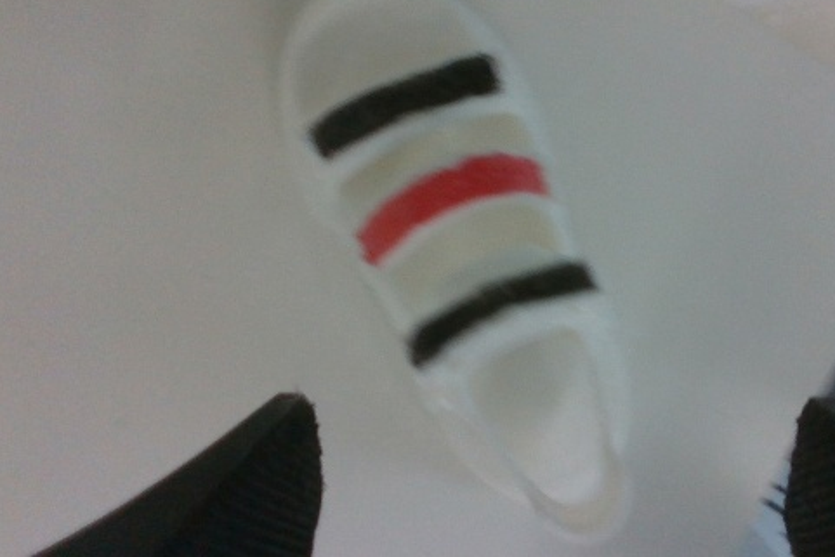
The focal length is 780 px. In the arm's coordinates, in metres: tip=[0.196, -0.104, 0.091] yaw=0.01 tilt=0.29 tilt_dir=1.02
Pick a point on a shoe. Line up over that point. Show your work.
Shoe: at (459, 262)
Spot straight below the gripper: (502, 370)
Offset right in the image ≈ -0.009 m
Offset up in the image ≈ 0.023 m
Image right, in the arm's axes = (cos(yaw), sin(yaw)) = (cos(0.01), sin(0.01)) = (1.000, 0.010)
Image up, in the arm's axes = (-sin(yaw), cos(yaw)) = (-0.010, 1.000)
Move = offset right · image right + offset up · image up = -0.009 · (1.000, 0.010) + 0.023 · (-0.010, 1.000) = (-0.009, 0.023) m
Target = tip + move = (0.196, -0.104) + (-0.009, 0.023) = (0.187, -0.081) m
Length of the move = √((-0.009)² + 0.023²) = 0.025 m
Lined up already (within 0.02 m)? 0.025 ≥ 0.02, so no
